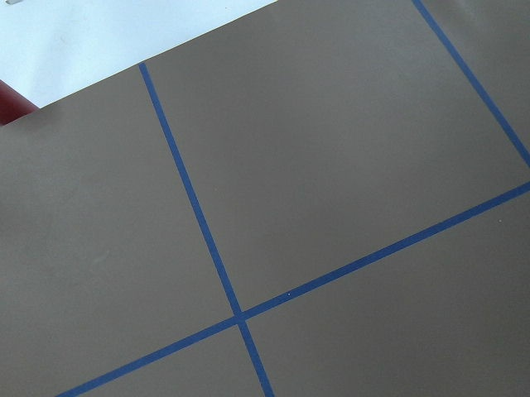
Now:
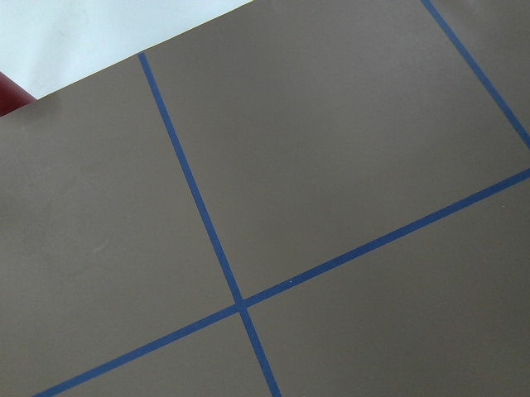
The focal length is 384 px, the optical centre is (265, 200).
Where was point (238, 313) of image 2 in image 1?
[236, 326]
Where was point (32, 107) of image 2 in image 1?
[34, 116]
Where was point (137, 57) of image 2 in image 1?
[137, 67]
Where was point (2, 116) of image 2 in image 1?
[3, 124]
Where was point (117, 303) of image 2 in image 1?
[117, 313]
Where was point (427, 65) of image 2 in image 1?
[426, 78]
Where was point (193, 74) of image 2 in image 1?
[193, 85]
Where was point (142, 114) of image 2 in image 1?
[142, 125]
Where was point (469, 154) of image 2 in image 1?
[467, 168]
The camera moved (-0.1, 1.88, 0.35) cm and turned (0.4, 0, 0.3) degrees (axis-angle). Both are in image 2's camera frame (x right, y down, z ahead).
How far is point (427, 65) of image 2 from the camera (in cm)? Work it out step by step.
Same point in image 1: (426, 78)
Lens distortion: small
With the camera's turn undone = (426, 78) rotated by (-0.4, 0, -0.3) degrees = (425, 80)
Parallax in y = 80 − 65 = 15 px
Pixels from centre = 80 − 200 = -120 px
Depth = (focal length × move down − pixels from centre × move ahead) / parallax = (384 × 1.88 − (-120) × 0.35) / 15 = (721.92 − (-42)) / 15 = 763.92 / 15 = 50.9 cm
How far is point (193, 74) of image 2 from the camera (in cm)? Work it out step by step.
Same point in image 1: (193, 85)
Lens distortion: small
With the camera's turn undone = (193, 85) rotated by (-0.4, 0, -0.3) degrees = (193, 88)
Parallax in y = 88 − 74 = 14 px
Pixels from centre = 88 − 200 = -112 px
Depth = (focal length × move down − pixels from centre × move ahead) / parallax = (384 × 1.88 − (-112) × 0.35) / 14 = (721.92 − (-39.2)) / 14 = 761.12 / 14 = 54.4 cm
